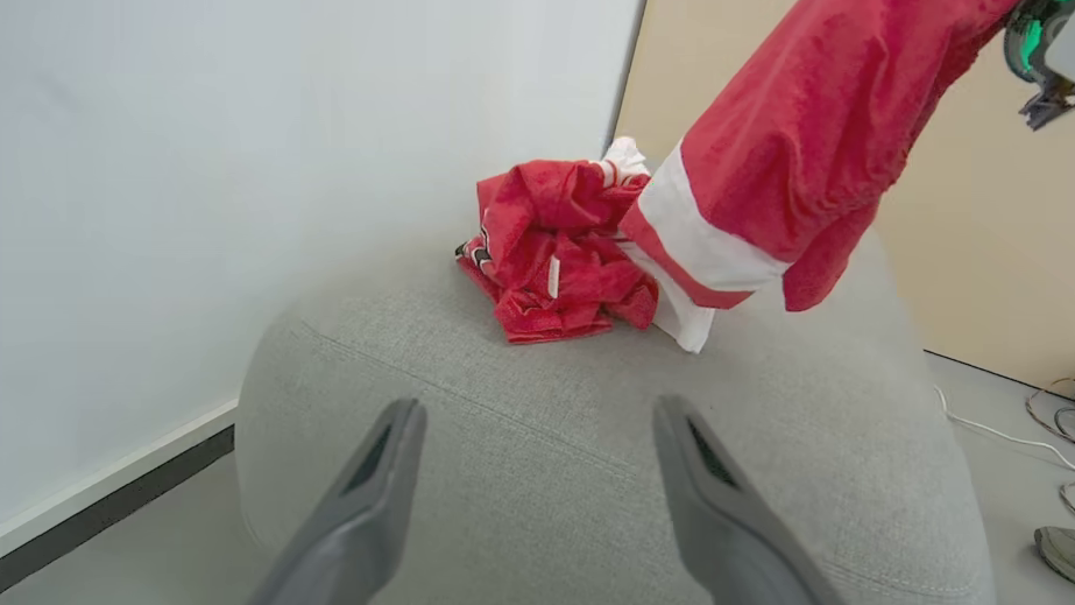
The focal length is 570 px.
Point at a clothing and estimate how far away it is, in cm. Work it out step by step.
Position in the image: (749, 219)
Opposite edges: (754, 54), (905, 156)
Size in pixels = sqrt((905 - 754)^2 + (156 - 54)^2) = 182 px
True size: about 9.2 cm
Distance from the camera = focal length * true size / size in pixels = 570 * 9.2 / 182 = 28.8 cm
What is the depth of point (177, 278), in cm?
58.1
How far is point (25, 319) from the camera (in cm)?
46.1
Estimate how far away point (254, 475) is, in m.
0.459
